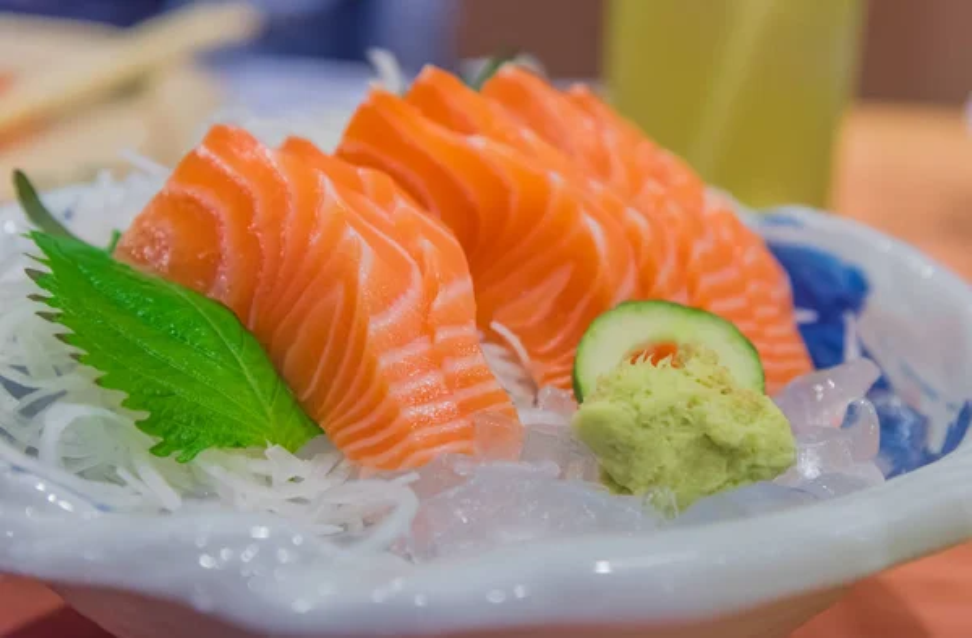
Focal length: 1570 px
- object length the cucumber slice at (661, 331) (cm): 3.7
